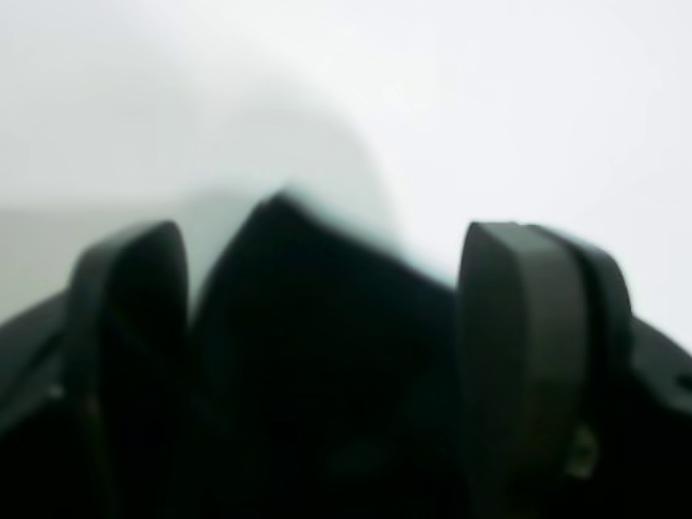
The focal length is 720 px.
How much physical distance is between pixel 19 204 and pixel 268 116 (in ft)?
0.184

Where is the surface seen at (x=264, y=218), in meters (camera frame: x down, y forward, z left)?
(-0.008, 0.158, 0.018)

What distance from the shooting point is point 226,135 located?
0.529 feet

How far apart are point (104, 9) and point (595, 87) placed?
112 mm

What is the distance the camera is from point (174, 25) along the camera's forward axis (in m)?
0.160

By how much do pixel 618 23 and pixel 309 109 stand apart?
7.7cm

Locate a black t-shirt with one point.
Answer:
[301, 359]

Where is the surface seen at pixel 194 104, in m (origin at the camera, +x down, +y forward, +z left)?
(-0.033, 0.160, 0.033)

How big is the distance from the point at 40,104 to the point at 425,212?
0.283ft

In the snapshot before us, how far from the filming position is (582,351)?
0.084m

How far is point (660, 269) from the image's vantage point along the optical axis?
6.94 inches

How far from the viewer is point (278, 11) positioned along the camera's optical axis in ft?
0.537

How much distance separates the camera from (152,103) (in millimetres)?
159

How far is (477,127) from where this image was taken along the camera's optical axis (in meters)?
0.171

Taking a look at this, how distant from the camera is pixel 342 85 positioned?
0.544 ft
